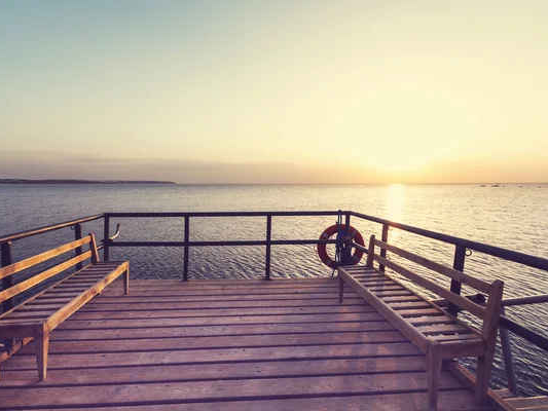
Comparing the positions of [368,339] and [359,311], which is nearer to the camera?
[368,339]

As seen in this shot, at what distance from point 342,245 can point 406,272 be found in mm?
2340

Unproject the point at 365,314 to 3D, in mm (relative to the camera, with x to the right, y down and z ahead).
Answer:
(1109, 1334, 3850)

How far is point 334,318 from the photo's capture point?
3.78 meters

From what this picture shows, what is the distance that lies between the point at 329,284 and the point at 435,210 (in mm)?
54169

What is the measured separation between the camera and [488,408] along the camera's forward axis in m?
2.34

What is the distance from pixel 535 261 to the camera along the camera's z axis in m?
2.20

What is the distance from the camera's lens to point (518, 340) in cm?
872

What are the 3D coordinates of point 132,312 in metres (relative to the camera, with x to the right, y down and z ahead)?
(-1.75, 1.33, 3.83)

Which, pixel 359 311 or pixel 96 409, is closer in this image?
pixel 96 409

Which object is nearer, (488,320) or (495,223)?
(488,320)

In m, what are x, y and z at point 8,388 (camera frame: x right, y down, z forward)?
(-2.08, 1.44, 2.40)

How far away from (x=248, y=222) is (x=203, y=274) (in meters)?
17.1

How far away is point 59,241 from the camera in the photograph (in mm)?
19784

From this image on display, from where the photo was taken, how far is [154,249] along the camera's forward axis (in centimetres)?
1837

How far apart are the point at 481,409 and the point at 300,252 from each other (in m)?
15.6

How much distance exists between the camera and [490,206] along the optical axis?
5843 centimetres

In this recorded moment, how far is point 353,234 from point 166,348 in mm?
3679

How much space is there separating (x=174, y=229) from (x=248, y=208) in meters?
24.0

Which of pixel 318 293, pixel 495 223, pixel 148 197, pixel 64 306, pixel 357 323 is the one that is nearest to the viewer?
pixel 64 306

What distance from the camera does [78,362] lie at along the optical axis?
277cm

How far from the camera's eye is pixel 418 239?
24.5 meters

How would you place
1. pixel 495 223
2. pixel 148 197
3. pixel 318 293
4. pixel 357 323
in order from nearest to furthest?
1. pixel 357 323
2. pixel 318 293
3. pixel 495 223
4. pixel 148 197
